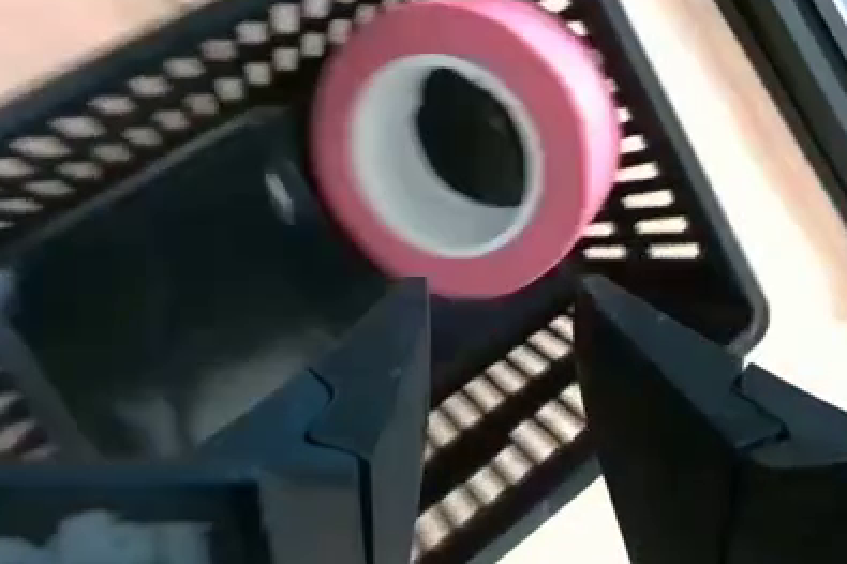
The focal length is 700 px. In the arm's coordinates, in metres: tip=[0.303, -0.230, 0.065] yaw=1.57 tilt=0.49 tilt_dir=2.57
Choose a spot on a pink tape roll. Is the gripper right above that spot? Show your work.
Pink tape roll: at (481, 249)
Going straight down, the gripper lands at: (450, 292)
Error right in the picture: about 0.005 m
Error up in the picture: about 0.010 m
Picture right, in the arm's axes = (cos(yaw), sin(yaw)) = (cos(1.57), sin(1.57)) = (0.001, 1.000)
Picture up, in the arm's axes = (-sin(yaw), cos(yaw)) = (-1.000, 0.001)
Move = error right * picture right + error up * picture up = 0.005 * (0.001, 1.000) + 0.010 * (-1.000, 0.001) = (-0.010, 0.005) m
Goal = tip + move = (0.303, -0.230) + (-0.010, 0.005) = (0.293, -0.225) m
Distance to move = sqrt((-0.010)^2 + 0.005^2) = 0.011 m
Lined up (within 0.02 m)? 0.011 < 0.02, so yes
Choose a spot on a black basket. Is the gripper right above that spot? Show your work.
Black basket: at (103, 224)
Going straight down, the gripper lands at: (450, 292)
Error right in the picture: about -0.073 m
Error up in the picture: about 0.014 m
Picture right, in the arm's axes = (cos(yaw), sin(yaw)) = (cos(1.57), sin(1.57)) = (0.001, 1.000)
Picture up, in the arm's axes = (-sin(yaw), cos(yaw)) = (-1.000, 0.001)
Move = error right * picture right + error up * picture up = -0.073 * (0.001, 1.000) + 0.014 * (-1.000, 0.001) = (-0.014, -0.073) m
Goal = tip + move = (0.303, -0.230) + (-0.014, -0.073) = (0.289, -0.303) m
Distance to move = sqrt((-0.014)^2 + (-0.073)^2) = 0.074 m
Lined up (within 0.02 m)? 0.074 >= 0.02, so no
